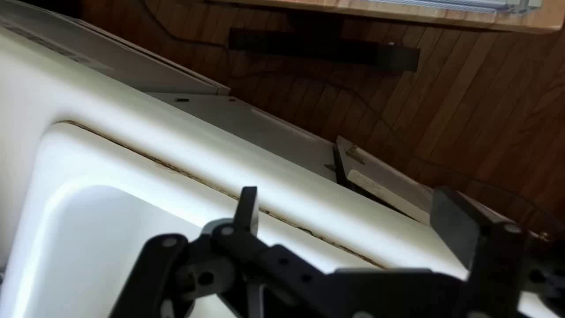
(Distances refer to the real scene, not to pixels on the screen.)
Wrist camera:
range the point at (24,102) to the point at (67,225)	14.6 centimetres
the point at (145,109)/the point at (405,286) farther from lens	The point at (145,109)
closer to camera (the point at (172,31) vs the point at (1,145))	The point at (1,145)
